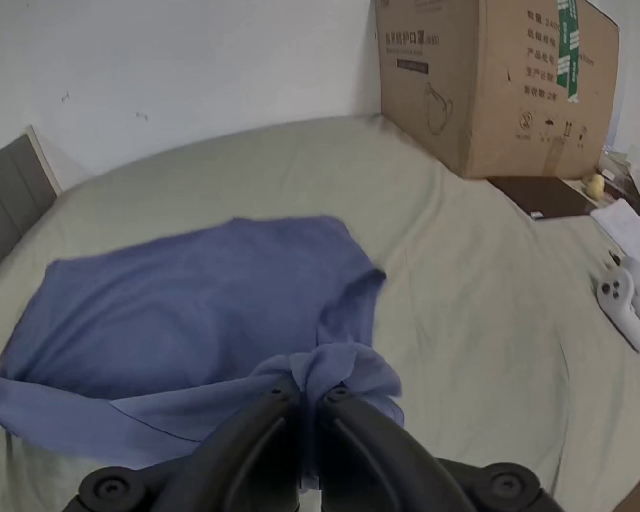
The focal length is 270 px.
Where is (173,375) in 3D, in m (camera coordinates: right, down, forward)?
(-0.157, 0.129, 0.250)

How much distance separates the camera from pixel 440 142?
588 millimetres

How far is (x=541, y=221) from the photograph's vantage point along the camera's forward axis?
0.396 m

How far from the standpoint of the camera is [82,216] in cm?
60.2

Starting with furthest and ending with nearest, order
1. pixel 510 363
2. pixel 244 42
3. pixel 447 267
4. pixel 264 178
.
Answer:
pixel 244 42, pixel 264 178, pixel 447 267, pixel 510 363

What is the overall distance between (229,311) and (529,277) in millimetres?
396

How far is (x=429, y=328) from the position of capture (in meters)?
0.275

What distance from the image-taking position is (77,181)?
920 mm

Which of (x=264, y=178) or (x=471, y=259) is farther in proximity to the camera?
(x=264, y=178)

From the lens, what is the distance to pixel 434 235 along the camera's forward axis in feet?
1.264

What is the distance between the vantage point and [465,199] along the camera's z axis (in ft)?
1.498

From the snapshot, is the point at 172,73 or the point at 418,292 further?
the point at 172,73

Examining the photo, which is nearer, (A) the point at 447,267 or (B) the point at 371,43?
(A) the point at 447,267

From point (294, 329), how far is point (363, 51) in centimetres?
100.9

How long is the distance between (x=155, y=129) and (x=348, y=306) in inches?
41.38

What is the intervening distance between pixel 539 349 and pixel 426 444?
0.561ft

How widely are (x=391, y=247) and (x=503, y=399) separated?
23.9 cm

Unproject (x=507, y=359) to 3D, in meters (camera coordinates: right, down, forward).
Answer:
(0.198, 0.106, 0.232)

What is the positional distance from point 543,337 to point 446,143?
0.477 meters

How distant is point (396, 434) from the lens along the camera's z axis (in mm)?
63

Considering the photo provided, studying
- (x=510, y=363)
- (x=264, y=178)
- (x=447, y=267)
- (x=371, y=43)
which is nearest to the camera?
(x=510, y=363)

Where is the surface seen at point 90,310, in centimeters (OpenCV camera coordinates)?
(-36.0, 8.5, 32.6)

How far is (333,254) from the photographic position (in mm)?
364
